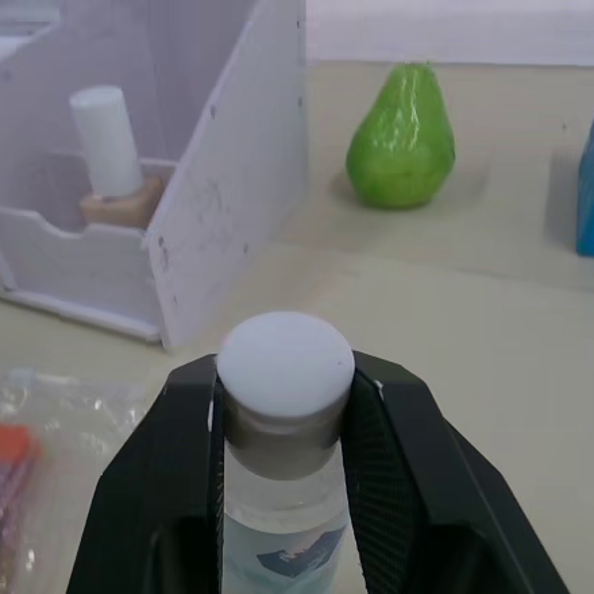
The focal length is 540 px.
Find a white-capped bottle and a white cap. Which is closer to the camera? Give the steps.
White-capped bottle: pixel (284, 365), depth ~ 8.6 cm
White cap: pixel (99, 107), depth ~ 22.7 cm
Compare the depths: 8.6 < 22.7
Closer: white-capped bottle
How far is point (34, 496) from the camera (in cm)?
21.4
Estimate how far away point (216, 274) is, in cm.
28.8
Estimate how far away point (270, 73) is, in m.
0.289
